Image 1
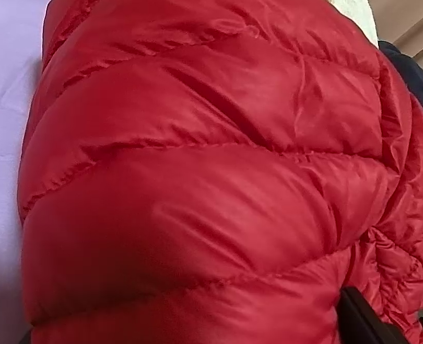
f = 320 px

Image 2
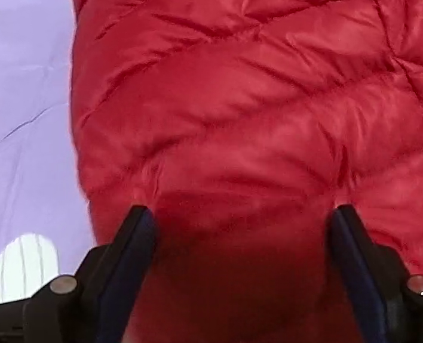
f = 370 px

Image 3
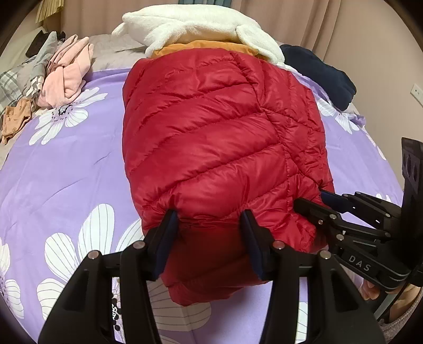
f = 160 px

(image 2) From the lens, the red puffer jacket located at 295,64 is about 112 millimeters away.
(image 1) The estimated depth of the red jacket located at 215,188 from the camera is 72 millimeters.
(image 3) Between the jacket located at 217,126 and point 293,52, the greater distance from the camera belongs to point 293,52.
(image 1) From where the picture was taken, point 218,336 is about 63 millimeters away.
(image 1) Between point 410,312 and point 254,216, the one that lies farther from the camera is point 410,312.
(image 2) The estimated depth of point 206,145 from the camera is 112 millimeters.
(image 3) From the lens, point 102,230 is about 152 millimeters away.
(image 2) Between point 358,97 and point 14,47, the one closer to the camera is point 358,97.
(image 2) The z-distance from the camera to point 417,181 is 115 millimeters.
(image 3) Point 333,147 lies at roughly 316 millimeters from the camera.
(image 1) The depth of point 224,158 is 76 millimeters.
